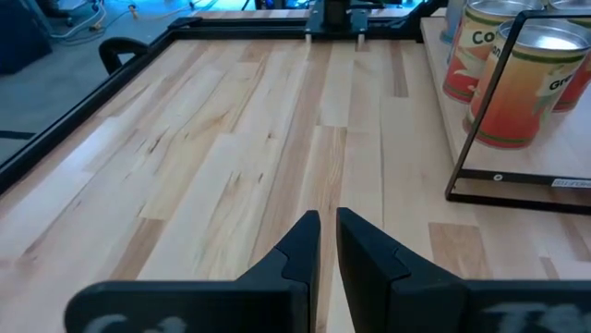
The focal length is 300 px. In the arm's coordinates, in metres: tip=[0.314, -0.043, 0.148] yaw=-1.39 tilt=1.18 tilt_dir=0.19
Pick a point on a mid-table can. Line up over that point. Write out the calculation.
Mid-table can: at (573, 92)
Going straight down, the gripper lands: below the image
Error right in the image ≈ 0.277 m
Error up in the image ≈ 0.217 m
Image right, in the arm's axes = (cos(yaw), sin(yaw)) = (cos(-1.39), sin(-1.39)) = (0.180, -0.984)
Image up, in the arm's axes = (-sin(yaw), cos(yaw)) = (0.984, 0.180)
Move = error right × image right + error up × image up = 0.277 × (0.180, -0.984) + 0.217 × (0.984, 0.180) = (0.263, -0.234) m
Goal = tip + move = (0.314, -0.043) + (0.263, -0.234) = (0.577, -0.277) m
Length of the move = √(0.263² + (-0.234)²) = 0.352 m
Lined up already (within 0.02 m)? 0.352 ≥ 0.02, so no
